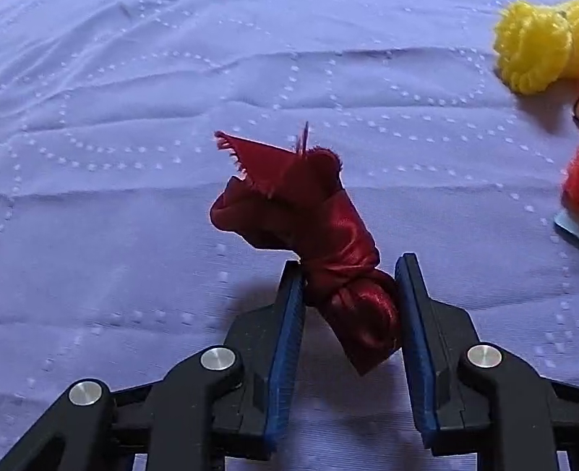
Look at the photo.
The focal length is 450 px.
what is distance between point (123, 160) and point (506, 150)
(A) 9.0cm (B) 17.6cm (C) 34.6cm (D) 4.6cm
B
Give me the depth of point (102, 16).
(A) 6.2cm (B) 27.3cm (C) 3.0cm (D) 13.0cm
B
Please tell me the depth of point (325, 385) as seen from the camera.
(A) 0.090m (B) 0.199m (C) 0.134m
C
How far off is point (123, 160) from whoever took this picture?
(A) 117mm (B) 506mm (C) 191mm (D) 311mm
C
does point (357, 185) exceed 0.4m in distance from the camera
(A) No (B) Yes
A
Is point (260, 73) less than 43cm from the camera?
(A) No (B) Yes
B
